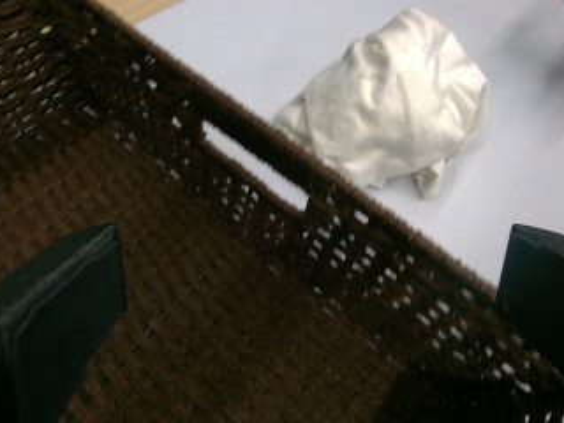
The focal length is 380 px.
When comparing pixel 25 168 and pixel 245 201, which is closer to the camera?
pixel 245 201

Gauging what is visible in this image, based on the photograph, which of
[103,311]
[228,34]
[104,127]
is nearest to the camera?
[103,311]

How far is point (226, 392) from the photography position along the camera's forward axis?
0.747 feet

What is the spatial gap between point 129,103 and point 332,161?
15.2 cm

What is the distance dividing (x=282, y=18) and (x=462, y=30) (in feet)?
0.737

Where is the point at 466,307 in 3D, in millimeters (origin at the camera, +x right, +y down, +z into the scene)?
(83, 43, 172)

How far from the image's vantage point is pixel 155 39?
0.403 metres

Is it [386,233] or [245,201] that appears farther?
[245,201]

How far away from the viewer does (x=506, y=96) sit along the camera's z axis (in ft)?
1.377

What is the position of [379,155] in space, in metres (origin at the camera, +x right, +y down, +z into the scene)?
(0.074, -0.042, 0.292)

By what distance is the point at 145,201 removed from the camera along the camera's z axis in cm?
28.1

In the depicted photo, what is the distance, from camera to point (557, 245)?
7.7 centimetres

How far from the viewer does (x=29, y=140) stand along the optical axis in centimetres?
29.3

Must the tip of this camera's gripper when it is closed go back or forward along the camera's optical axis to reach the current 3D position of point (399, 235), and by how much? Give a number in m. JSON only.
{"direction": "forward", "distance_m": 0.056}

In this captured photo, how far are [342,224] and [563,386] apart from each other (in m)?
0.116

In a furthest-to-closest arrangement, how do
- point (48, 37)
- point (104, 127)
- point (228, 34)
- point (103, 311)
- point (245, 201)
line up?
point (228, 34) > point (104, 127) > point (48, 37) > point (245, 201) > point (103, 311)

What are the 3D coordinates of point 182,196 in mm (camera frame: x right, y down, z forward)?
(-75, -11, 288)

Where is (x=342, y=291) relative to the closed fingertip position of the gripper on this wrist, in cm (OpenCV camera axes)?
(3.0, 4.2, 12.4)

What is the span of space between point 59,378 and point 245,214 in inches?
7.60

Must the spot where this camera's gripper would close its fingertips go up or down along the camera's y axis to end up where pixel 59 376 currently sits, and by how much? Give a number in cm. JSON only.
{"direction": "down", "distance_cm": 2.0}

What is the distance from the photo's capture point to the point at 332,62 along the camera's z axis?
0.415m

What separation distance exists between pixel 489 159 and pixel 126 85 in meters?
0.326

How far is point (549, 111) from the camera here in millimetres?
414

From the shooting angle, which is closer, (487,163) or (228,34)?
(487,163)

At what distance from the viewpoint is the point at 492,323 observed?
6.59 inches

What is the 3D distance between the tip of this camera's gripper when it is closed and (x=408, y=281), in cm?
9.5

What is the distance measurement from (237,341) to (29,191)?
0.185m
